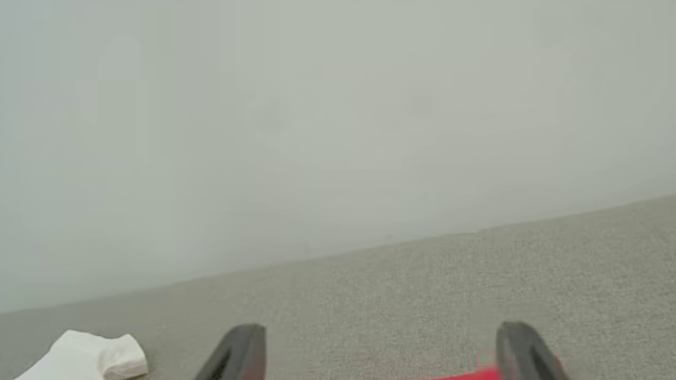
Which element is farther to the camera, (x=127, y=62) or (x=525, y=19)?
(x=127, y=62)

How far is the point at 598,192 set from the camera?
58.1 cm

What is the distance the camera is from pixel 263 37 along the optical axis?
0.581 metres

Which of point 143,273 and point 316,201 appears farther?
point 143,273

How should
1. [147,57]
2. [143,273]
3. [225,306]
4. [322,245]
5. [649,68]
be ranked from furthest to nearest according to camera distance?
[143,273], [322,245], [147,57], [649,68], [225,306]

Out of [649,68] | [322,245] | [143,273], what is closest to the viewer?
[649,68]

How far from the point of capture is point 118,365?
38.7 cm

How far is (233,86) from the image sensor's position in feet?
1.990

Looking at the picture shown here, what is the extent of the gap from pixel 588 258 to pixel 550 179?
0.218 metres

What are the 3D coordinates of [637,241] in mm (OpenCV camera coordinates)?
(208, 35, 385)

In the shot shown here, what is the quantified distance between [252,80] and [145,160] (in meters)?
0.156

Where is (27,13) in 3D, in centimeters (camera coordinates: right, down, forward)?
(-29.6, -16.6, 61.4)

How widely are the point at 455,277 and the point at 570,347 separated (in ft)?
0.375

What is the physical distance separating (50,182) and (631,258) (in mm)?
612

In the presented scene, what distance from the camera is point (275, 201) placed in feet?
2.143

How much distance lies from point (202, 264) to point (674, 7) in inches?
21.83

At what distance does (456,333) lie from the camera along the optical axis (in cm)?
34.3

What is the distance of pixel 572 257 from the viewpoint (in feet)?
1.277

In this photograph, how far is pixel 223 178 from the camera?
2.135 feet

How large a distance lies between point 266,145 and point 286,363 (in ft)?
1.010

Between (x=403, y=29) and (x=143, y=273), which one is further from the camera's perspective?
(x=143, y=273)

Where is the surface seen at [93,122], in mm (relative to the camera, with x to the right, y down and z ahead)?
(-254, -67, 650)

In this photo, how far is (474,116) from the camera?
0.575 m
